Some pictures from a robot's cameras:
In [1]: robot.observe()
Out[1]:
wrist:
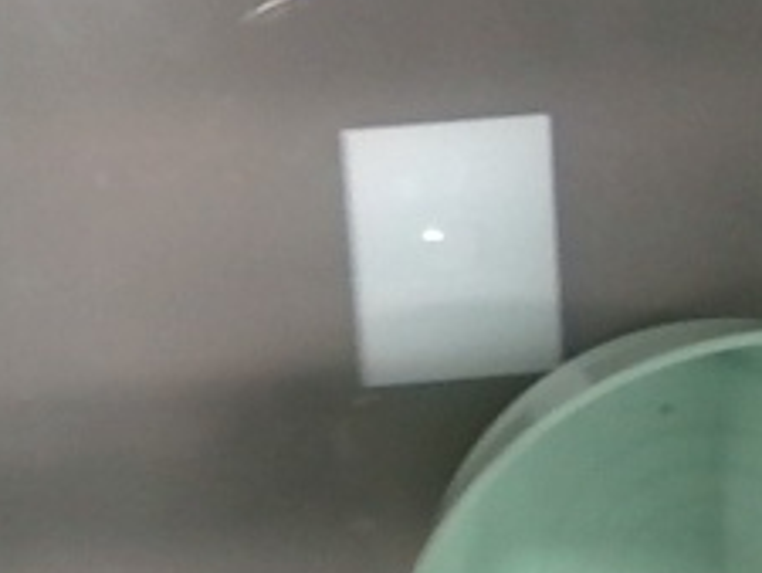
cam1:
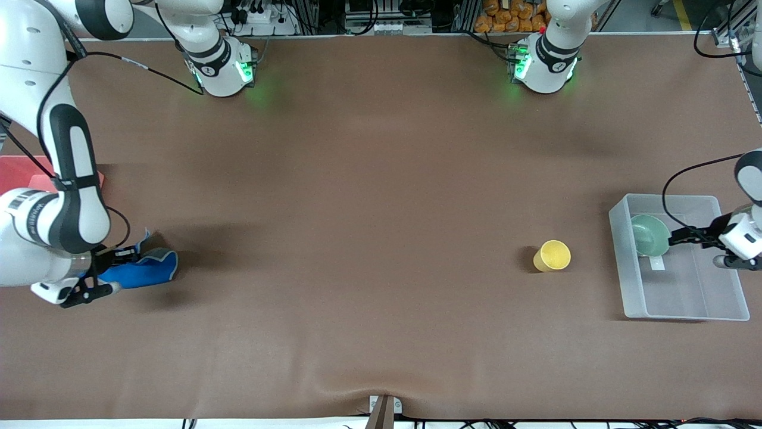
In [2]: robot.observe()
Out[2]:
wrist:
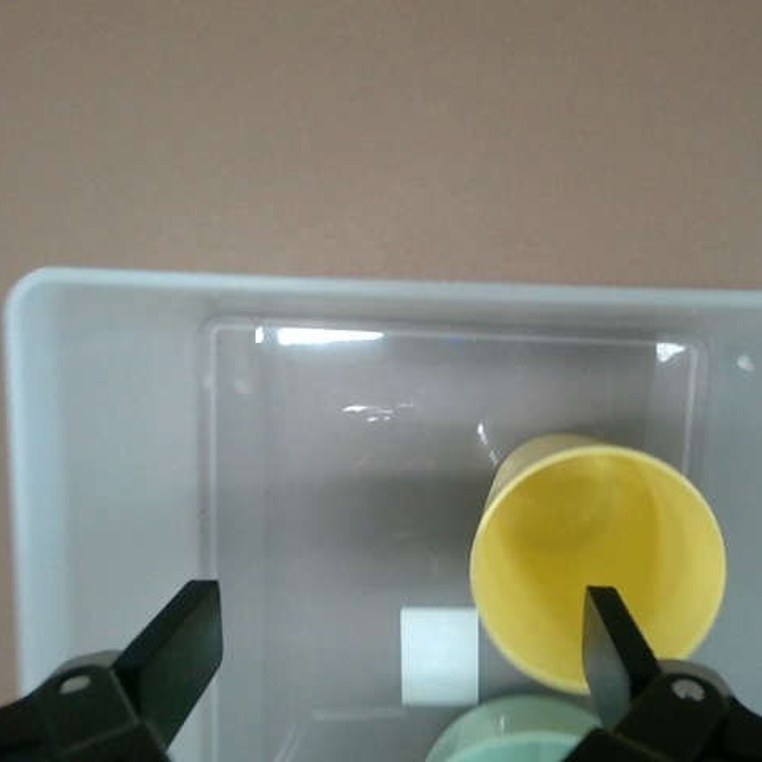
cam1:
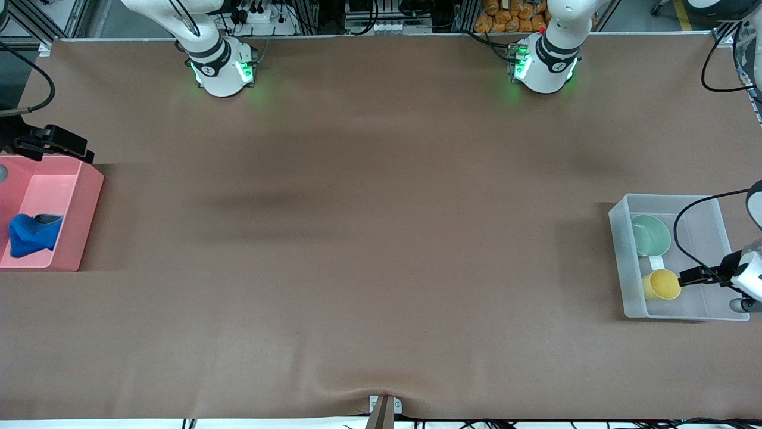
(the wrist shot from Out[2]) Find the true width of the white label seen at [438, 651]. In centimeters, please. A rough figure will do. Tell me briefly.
In reality, the white label seen at [438, 651] is 4 cm wide.
